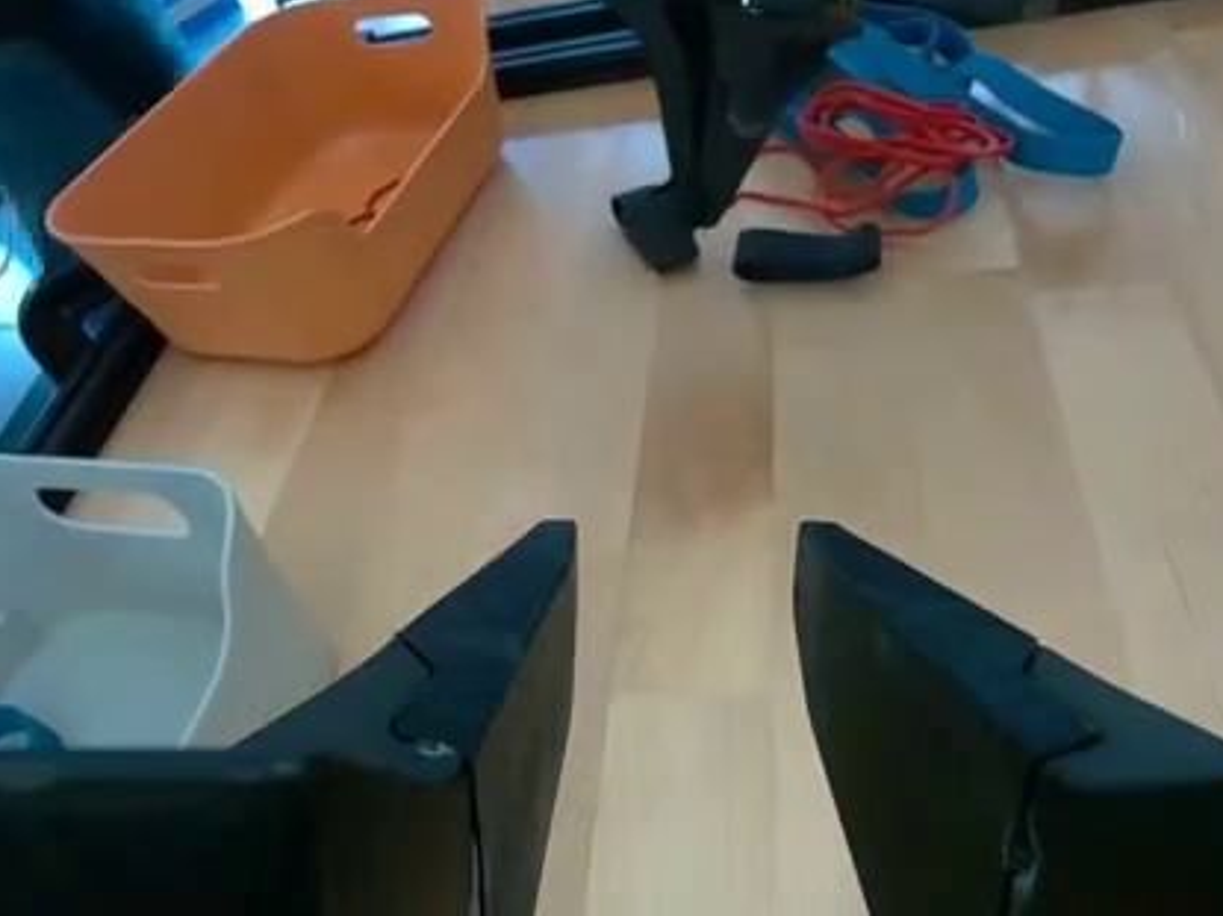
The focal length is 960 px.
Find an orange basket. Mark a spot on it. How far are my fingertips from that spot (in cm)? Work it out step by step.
Where the fingertips would meet: pixel (695, 561), depth ≈ 11.0 cm
Orange basket: pixel (372, 131), depth ≈ 53.2 cm
Forward = object depth - fingertip depth = 53.2 - 11.0 = 42.2 cm
Right of the fingertips ≈ -14.1 cm
Down from the fingertips ≈ -16.6 cm
Straight-line distance = √(forward² + right² + down²) = √(42.2² + (-14.1)² + (-16.6)²) = 47.5 cm
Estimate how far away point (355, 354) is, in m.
0.409
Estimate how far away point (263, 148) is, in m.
0.503
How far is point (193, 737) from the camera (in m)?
0.231
